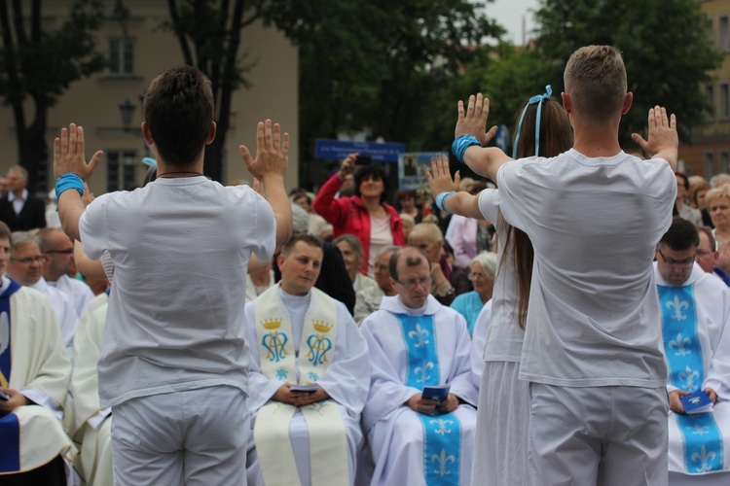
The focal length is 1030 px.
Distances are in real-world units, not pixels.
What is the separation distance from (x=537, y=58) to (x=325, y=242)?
34471 millimetres

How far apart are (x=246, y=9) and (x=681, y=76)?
1729cm

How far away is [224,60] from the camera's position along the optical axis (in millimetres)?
26281

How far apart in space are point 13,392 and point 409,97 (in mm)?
31812

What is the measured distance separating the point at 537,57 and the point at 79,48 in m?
19.5

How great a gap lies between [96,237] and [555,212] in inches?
58.6

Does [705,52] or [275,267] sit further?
[705,52]

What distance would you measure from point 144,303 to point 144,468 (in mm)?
538

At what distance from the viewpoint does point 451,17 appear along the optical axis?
35.5m

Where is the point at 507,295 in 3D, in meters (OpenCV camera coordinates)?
(0.55, 0.20, 3.95)

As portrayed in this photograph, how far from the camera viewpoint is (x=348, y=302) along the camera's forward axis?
25.1ft

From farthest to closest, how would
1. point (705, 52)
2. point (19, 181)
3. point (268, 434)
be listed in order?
point (705, 52) → point (19, 181) → point (268, 434)

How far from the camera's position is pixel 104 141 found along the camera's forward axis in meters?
31.1

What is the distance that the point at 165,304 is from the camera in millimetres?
3309

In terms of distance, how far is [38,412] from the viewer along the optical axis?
6.12 meters

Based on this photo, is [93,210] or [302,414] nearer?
[93,210]

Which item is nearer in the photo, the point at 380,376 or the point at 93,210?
the point at 93,210

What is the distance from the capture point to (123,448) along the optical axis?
3361mm

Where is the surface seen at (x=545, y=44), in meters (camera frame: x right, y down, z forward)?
(6.78, -7.47, 38.56)

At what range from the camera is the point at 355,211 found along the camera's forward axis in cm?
930

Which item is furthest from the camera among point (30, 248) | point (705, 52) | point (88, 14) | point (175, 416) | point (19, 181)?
point (705, 52)

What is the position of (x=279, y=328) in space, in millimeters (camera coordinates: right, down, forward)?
(-542, 542, 6535)

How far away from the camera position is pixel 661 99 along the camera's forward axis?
3725cm
